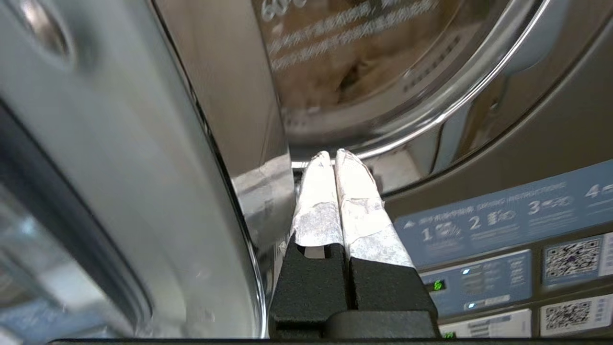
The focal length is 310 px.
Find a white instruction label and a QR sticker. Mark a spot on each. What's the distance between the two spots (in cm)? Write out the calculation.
White instruction label: pixel (507, 325), depth ≈ 49.1 cm
QR sticker: pixel (565, 315), depth ≈ 48.6 cm
Difference in the image plane ≈ 8.8 cm
Depth difference = 49.1 − 48.6 = 0.5 cm
Total distance = √(difference in the image plane² + depth difference²) = √(8.8² + 0.5²) = 8.8 cm
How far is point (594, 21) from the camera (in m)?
0.270
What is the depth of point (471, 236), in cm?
39.2
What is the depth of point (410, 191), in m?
0.358
